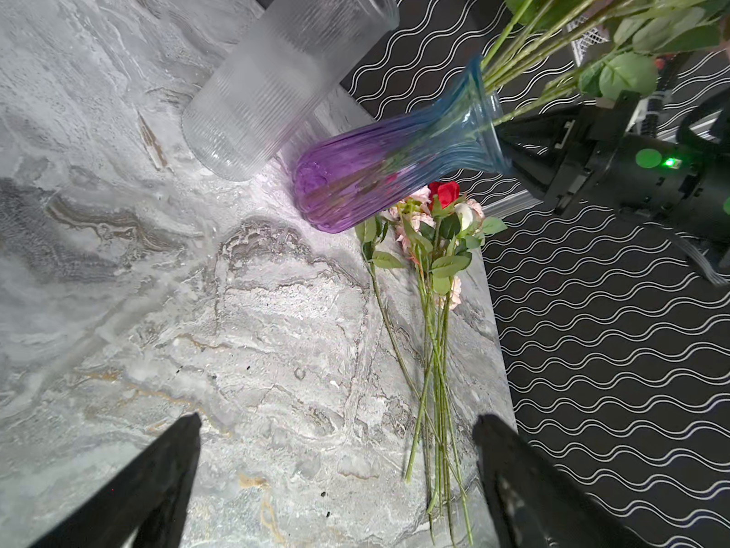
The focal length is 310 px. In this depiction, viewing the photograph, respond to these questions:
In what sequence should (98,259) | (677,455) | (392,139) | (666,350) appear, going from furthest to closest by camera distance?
(666,350), (677,455), (392,139), (98,259)

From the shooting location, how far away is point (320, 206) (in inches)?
13.66

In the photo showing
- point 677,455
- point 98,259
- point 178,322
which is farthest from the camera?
point 677,455

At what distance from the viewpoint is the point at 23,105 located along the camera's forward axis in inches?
7.29

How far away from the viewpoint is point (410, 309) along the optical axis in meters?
0.52

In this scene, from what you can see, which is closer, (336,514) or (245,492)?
(245,492)

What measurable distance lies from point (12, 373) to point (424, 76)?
2.149 ft

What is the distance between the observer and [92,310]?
0.635 ft

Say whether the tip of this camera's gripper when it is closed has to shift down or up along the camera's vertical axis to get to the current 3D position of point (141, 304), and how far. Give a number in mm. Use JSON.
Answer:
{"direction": "up", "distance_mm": 25}

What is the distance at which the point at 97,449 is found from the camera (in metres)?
0.18

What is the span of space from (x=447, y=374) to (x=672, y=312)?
0.48 metres

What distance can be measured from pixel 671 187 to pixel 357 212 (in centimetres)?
25.8

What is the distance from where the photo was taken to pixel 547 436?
0.75 metres

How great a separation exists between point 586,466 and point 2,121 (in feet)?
3.19

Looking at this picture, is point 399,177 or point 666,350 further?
point 666,350

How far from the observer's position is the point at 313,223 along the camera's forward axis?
1.215 ft

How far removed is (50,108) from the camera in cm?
19.6

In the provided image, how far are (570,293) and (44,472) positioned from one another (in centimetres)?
92.0

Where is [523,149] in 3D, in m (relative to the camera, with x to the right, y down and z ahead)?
(0.145, -0.109, 0.291)

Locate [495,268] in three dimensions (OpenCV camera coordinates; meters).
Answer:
(0.374, -0.020, 0.928)

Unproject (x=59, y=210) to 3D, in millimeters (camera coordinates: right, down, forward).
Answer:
(-208, -40, 190)

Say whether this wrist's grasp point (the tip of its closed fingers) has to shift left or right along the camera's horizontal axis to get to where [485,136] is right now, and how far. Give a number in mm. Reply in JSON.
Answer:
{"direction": "right", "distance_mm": 104}

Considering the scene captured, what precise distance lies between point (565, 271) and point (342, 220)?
27.31 inches

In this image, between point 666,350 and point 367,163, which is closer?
point 367,163

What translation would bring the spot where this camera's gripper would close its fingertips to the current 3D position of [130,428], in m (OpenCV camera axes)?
(-0.148, 0.050, 0.101)

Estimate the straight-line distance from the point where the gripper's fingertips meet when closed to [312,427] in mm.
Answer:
239

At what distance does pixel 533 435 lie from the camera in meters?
0.77
